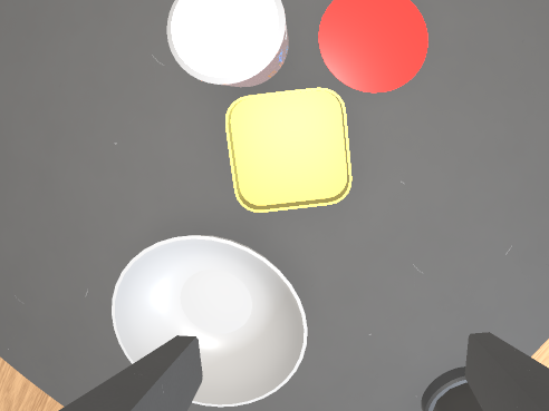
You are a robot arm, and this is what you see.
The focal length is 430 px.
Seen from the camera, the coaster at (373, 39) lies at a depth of 0.334 metres.
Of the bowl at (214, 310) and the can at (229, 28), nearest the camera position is the can.
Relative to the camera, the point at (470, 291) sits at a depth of 0.393 metres.
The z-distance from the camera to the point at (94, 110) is 0.365 metres.
